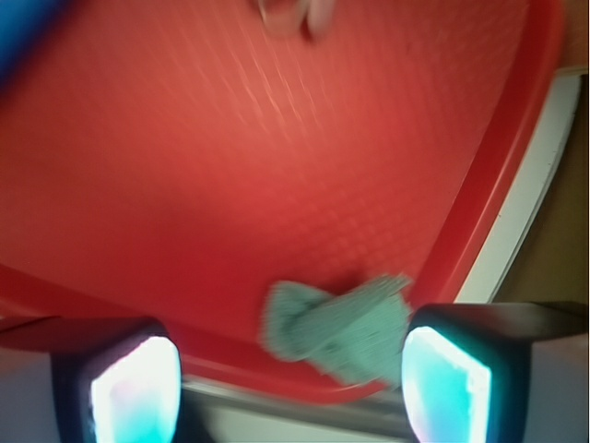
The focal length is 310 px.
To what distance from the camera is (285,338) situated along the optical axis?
0.548ft

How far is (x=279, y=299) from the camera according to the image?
0.168 m

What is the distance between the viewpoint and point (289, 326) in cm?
16.7
